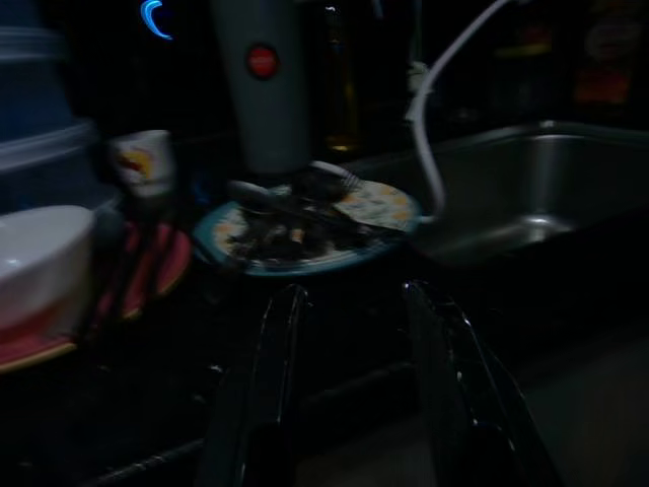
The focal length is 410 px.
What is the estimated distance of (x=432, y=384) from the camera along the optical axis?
8.5 centimetres

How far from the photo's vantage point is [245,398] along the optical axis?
0.068 meters

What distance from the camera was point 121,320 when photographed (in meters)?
0.273

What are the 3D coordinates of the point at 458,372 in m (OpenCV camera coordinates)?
(0.023, 0.023, 0.073)

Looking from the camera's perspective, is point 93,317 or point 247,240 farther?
point 247,240

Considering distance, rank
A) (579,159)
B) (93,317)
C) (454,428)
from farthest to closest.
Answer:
(579,159) → (93,317) → (454,428)

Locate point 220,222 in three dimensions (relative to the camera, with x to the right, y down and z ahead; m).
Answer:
(-0.105, -0.019, 0.406)

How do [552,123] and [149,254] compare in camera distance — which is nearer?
[149,254]

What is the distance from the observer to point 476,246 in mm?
786

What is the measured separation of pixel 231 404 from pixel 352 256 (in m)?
0.249

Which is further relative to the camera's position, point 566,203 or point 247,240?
point 566,203

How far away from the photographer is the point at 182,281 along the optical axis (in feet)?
1.088

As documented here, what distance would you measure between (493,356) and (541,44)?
2.857 feet

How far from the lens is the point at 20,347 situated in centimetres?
26.4

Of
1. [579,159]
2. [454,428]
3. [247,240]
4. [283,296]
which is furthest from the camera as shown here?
[579,159]

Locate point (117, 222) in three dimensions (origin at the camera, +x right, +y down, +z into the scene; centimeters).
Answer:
(-20.8, -2.0, 40.8)

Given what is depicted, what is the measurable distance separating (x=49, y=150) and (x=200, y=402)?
1.181 ft

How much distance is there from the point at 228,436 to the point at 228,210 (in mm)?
387

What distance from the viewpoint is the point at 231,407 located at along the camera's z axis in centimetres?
6.7

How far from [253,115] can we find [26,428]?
44.9cm

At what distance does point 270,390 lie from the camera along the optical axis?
0.069 m

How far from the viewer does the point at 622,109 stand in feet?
2.474

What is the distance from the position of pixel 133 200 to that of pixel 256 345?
0.561m
